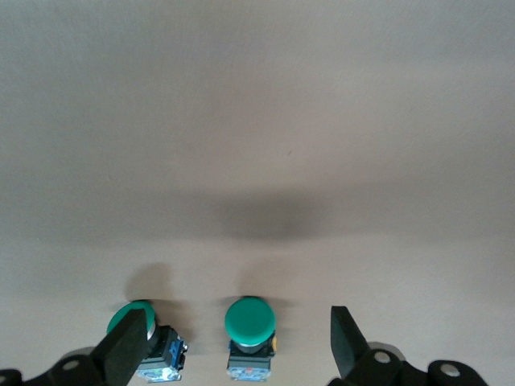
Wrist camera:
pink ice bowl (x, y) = Not visible
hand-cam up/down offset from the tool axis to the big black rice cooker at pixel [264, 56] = No big black rice cooker in this image
viewer distance to the green button at pixel [249, 322] = 23.3 cm
